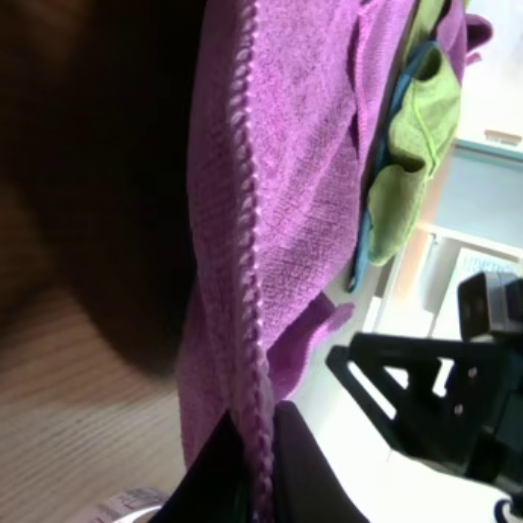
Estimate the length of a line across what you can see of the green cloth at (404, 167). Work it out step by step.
True span ≈ 21.3 cm
Edge pixels: (370, 245), (450, 67)
Apparent span = √((450 − 370)² + (245 − 67)²) = 195 px
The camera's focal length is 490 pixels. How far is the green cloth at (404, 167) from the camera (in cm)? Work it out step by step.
Depth = focal length × true span ÷ apparent span = 490 × 21.3 ÷ 195 = 53.5 cm
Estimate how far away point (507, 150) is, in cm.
223.8
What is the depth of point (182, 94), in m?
0.145
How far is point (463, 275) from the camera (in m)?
3.406
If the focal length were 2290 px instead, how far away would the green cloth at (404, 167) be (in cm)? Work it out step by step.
Depth = focal length × true span ÷ apparent span = 2290 × 21.3 ÷ 195 = 250.1 cm
